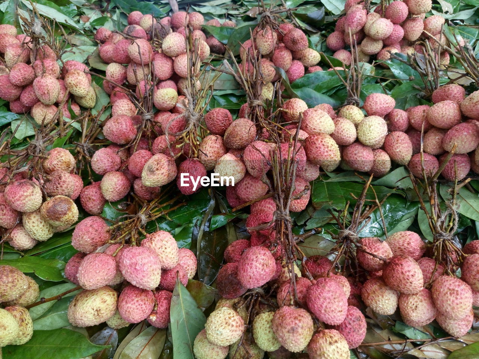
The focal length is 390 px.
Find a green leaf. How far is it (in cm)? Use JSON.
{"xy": [391, 217], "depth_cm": 32.1}
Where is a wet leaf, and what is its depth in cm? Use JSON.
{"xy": [201, 293], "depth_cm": 27.5}
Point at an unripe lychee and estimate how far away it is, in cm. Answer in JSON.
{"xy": [92, 307], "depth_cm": 24.9}
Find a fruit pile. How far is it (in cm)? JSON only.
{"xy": [125, 276], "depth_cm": 25.2}
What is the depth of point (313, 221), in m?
0.31
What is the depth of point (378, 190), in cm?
32.6
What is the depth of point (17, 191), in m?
0.29
